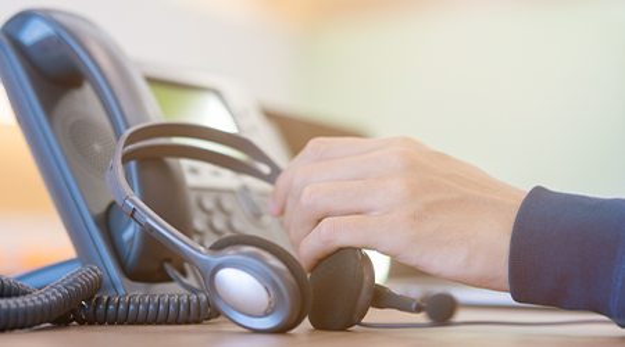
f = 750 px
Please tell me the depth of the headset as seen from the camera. 36.3cm
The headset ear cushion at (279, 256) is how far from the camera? 36.5cm
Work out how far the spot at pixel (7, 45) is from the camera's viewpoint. 51.6cm
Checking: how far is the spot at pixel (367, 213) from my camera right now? 43.6cm
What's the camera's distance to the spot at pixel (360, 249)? 41.6cm
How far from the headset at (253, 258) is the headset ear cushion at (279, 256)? 1.3cm
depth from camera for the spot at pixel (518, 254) 41.2cm
